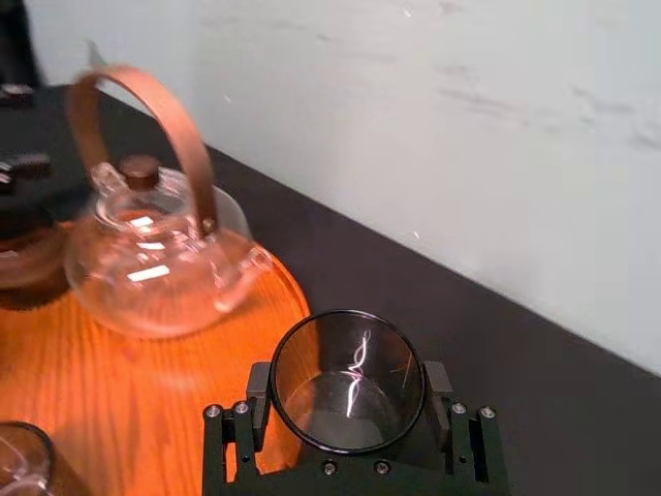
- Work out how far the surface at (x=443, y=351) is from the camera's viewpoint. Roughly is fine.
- approx. 33 centimetres
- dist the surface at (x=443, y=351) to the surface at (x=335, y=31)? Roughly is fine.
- approx. 31 centimetres
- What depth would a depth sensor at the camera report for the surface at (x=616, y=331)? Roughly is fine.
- approx. 34 centimetres
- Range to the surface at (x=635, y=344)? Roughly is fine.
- approx. 33 centimetres
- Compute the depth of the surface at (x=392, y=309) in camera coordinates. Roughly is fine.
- approx. 36 centimetres
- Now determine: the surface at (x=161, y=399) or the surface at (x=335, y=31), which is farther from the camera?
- the surface at (x=335, y=31)
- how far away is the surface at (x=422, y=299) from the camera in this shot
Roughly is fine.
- approx. 38 centimetres
